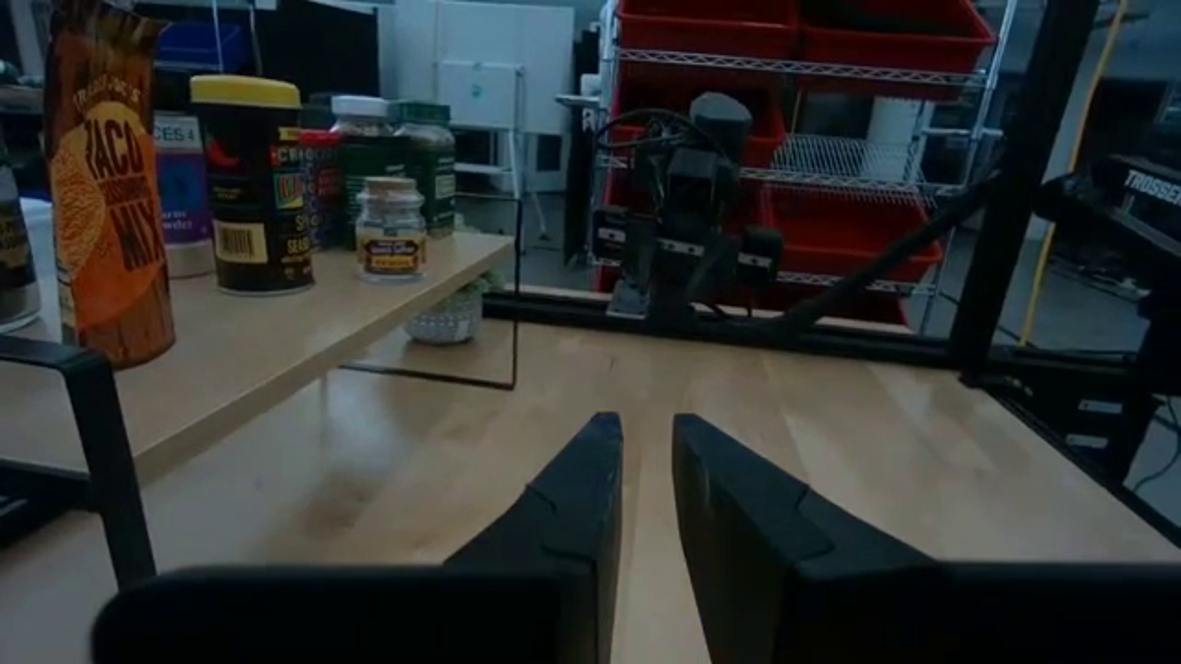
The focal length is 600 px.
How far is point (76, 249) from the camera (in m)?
0.198
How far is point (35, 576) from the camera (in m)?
0.312
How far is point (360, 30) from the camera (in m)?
4.647
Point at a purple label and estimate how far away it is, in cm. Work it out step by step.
Pixel: (178, 165)
Opposite edges: (179, 153), (189, 243)
Span in the image = sqrt((189 - 179)**2 + (243 - 153)**2) = 91 px
True span ~ 4.8 cm
Distance = focal length * true span / span in the image = 600 * 4.8 / 91 = 31.6 cm
